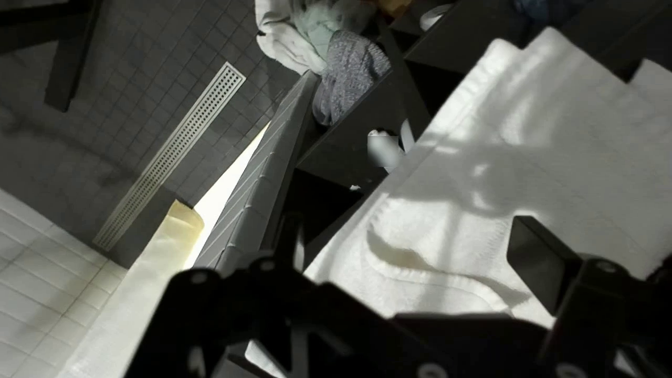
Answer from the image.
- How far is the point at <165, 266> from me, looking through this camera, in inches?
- ~46 in
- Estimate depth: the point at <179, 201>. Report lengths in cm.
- ~138 cm
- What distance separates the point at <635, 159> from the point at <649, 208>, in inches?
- ~1 in
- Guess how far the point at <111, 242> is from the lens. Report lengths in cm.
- ~153 cm
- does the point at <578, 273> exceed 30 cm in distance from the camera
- no
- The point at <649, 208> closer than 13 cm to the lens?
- no
